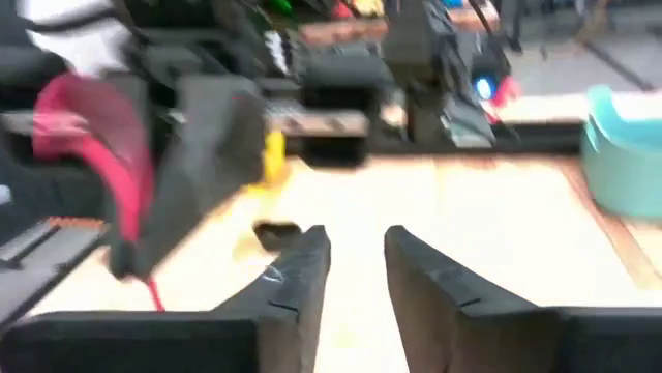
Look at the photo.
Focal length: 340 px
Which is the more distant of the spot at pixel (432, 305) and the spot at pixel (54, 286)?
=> spot at pixel (54, 286)
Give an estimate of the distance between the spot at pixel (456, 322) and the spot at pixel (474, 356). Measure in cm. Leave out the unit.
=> 0.7
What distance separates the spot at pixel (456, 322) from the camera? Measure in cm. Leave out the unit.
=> 6.1
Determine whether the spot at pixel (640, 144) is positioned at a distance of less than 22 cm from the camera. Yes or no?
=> No
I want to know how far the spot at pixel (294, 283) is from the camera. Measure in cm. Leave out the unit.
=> 6.7
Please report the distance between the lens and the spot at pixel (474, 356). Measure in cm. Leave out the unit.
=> 5.5
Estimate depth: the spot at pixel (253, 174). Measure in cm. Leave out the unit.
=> 16.1
